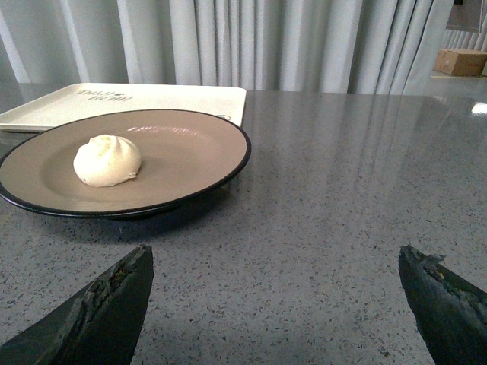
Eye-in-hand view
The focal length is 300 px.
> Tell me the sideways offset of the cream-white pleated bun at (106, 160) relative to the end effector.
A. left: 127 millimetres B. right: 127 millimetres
A
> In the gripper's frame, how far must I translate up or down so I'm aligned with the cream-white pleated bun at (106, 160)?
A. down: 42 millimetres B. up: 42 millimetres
A
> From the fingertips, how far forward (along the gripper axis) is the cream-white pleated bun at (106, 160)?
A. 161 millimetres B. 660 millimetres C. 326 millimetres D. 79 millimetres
A
